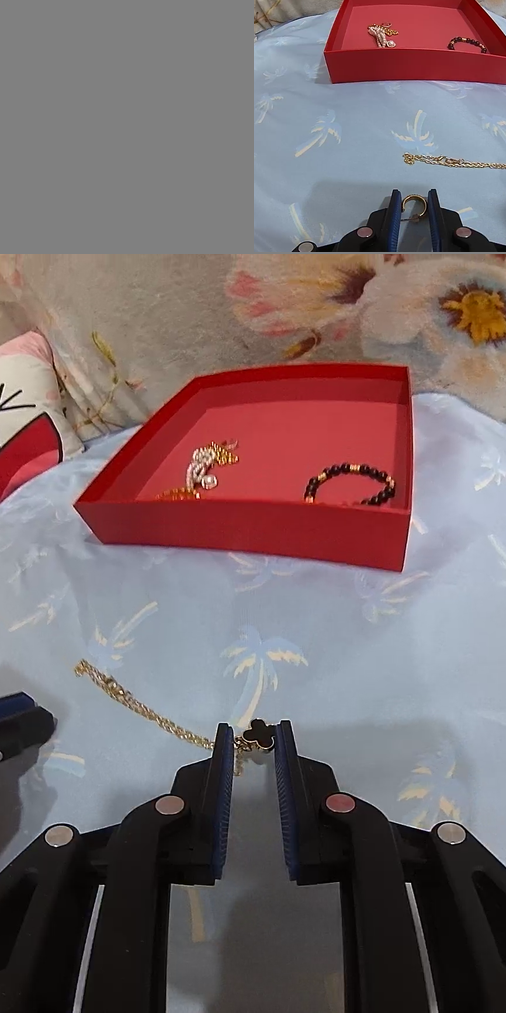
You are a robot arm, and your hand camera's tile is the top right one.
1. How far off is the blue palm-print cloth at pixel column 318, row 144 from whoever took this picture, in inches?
6.5
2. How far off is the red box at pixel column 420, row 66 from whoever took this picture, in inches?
8.3
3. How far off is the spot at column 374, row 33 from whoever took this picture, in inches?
10.9
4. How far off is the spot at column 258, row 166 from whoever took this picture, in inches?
5.9
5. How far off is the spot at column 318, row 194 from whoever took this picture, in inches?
5.2
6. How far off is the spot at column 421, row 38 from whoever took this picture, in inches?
11.1
